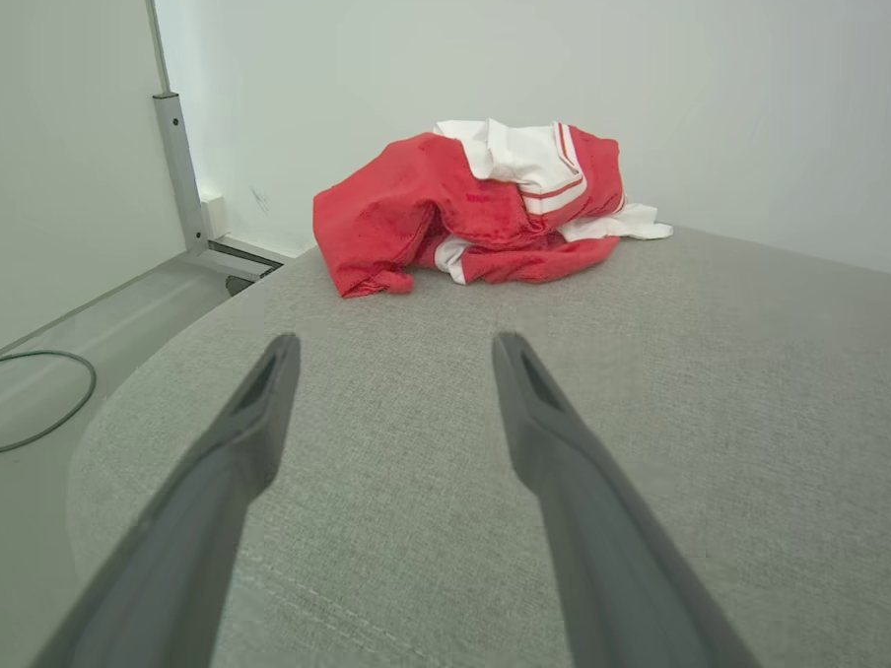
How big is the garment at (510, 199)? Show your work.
Real span ≈ 26.6 cm
Edge pixels: (313, 216), (623, 190)
Span in the image = √((623 − 313)² + (216 − 190)²) = 311 px
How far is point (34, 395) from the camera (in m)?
0.840
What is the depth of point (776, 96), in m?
0.538
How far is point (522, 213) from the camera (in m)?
0.344
